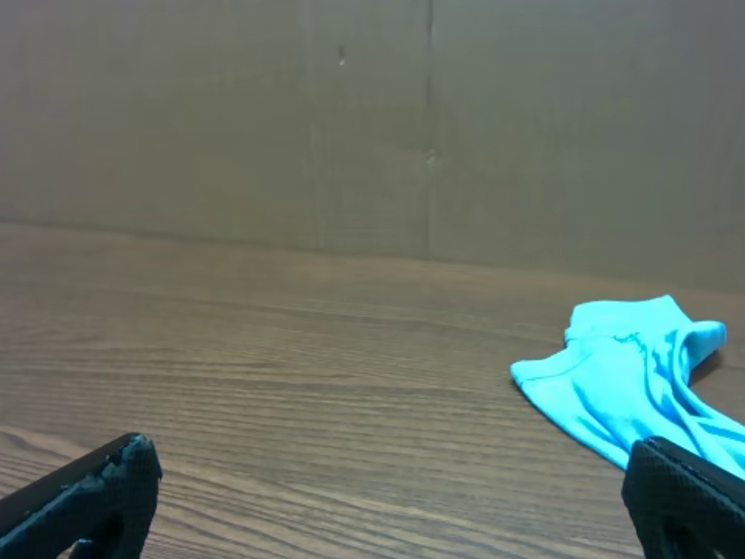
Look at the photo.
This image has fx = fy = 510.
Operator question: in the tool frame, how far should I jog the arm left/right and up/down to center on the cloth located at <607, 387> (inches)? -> right 6.2 in / down 6.1 in
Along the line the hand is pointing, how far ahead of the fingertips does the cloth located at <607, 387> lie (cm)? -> 23.2 cm
